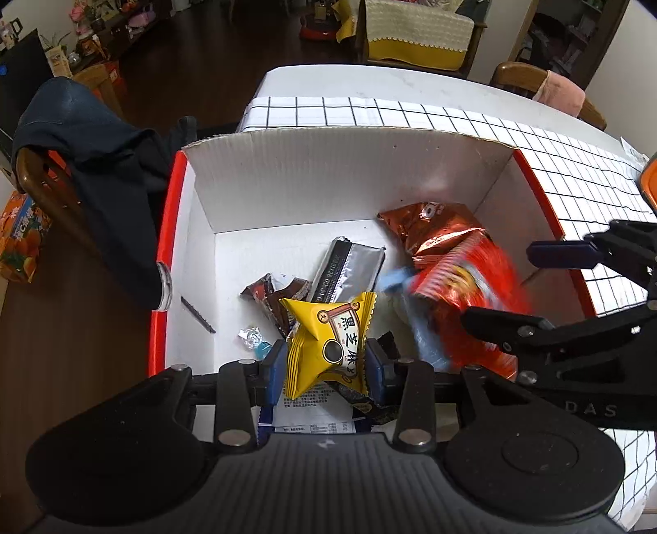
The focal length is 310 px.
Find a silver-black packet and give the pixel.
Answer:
(349, 271)

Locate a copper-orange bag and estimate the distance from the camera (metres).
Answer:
[431, 226], 0.235 metres

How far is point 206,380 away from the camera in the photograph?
0.300ft

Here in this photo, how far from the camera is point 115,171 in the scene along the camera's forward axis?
1.684 feet

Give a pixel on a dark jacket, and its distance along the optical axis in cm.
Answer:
(94, 164), 46.3 cm

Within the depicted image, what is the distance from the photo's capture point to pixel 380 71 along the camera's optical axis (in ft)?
1.443

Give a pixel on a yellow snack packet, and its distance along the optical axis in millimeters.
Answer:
(328,345), 136 millimeters

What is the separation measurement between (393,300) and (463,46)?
1996 mm

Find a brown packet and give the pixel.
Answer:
(274, 295)

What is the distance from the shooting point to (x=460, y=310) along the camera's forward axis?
0.547 feet

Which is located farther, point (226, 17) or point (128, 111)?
point (226, 17)

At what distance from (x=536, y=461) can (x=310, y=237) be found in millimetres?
252

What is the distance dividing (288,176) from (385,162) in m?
0.077

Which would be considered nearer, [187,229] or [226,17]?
[187,229]

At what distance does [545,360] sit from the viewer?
9.8cm

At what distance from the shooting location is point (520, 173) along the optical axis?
21.1 centimetres

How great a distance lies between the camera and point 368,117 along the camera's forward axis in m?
0.370

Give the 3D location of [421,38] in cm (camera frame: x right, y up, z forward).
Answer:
(56.6, 139.5, 136.9)

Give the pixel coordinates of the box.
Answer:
(294, 181)

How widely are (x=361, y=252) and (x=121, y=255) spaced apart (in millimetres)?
581

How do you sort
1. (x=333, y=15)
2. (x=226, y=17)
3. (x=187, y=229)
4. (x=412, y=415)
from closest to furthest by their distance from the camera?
(x=412, y=415) < (x=187, y=229) < (x=333, y=15) < (x=226, y=17)

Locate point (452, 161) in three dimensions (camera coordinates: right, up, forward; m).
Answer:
(0.105, 0.094, 0.228)

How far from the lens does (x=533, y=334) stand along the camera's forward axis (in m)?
0.109
